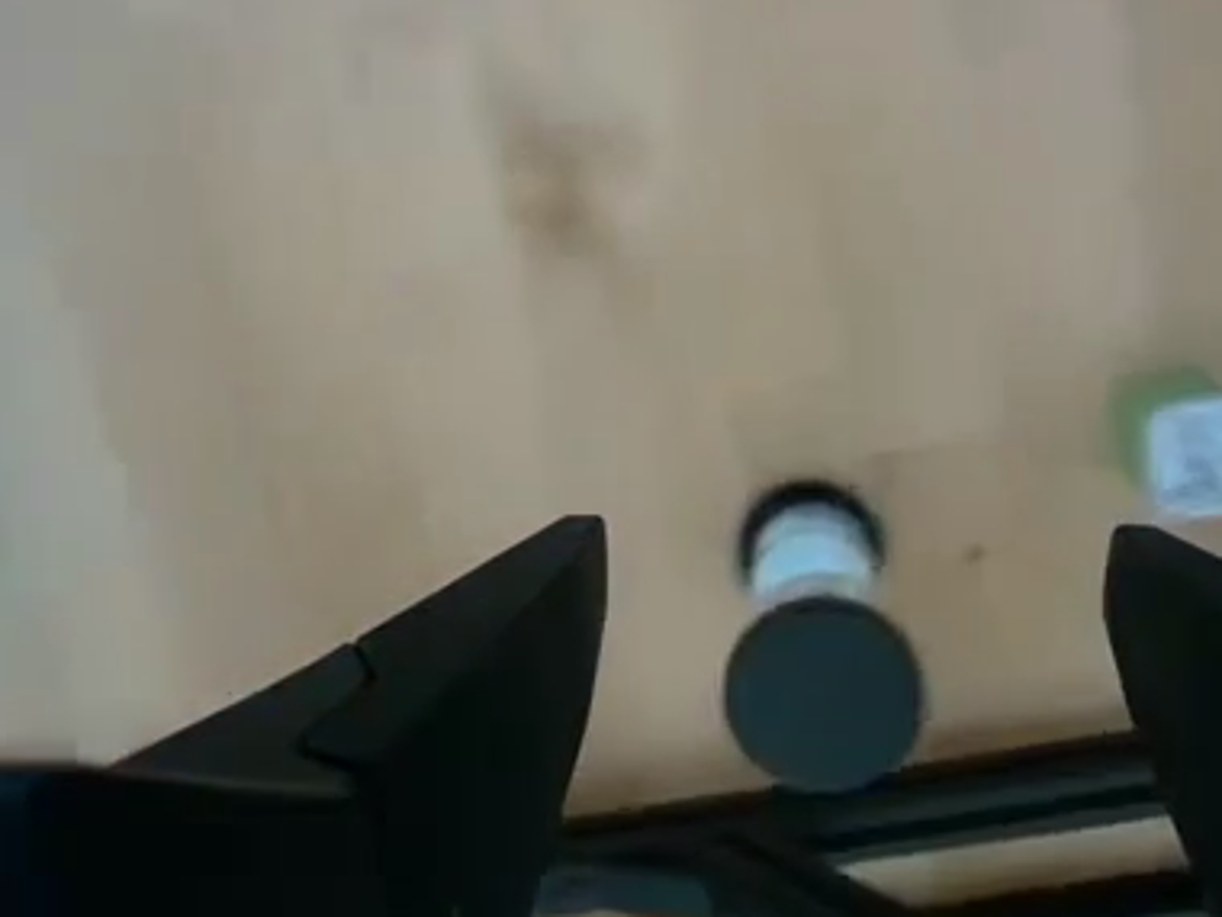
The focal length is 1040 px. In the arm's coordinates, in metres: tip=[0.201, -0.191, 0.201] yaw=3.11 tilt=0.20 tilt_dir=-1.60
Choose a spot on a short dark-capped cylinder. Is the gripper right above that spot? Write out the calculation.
Short dark-capped cylinder: at (815, 638)
Spot straight below the gripper: (791, 343)
Offset right in the image ≈ 0.003 m
Offset up in the image ≈ -0.056 m
Image right, in the arm's axes = (cos(yaw), sin(yaw)) = (cos(3.11), sin(3.11)) = (-1.000, 0.032)
Image up, in the arm's axes = (-sin(yaw), cos(yaw)) = (-0.032, -1.000)
Move = offset right × image right + offset up × image up = 0.003 × (-1.000, 0.032) + (-0.056) × (-0.032, -1.000) = (-0.001, 0.056) m
New position = tip + move = (0.201, -0.191) + (-0.001, 0.056) = (0.200, -0.135) m
Length of the move = √((-0.001)² + 0.056²) = 0.056 m
Lined up (within 0.02 m)? 0.056 ≥ 0.02, so no
